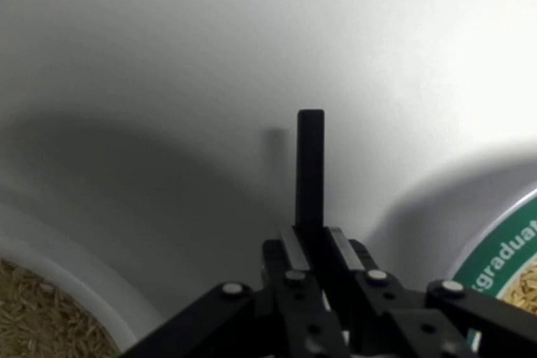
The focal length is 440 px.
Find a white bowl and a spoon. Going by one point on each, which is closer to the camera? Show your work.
White bowl: at (35, 247), depth ≈ 19.2 cm
Spoon: at (310, 171), depth ≈ 16.6 cm
Comparison: 16.6 < 19.2
Answer: spoon
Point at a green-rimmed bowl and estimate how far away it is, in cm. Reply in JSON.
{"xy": [524, 237], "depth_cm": 14.6}
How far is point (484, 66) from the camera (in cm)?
18.4
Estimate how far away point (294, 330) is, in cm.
9.5
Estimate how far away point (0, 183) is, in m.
0.209
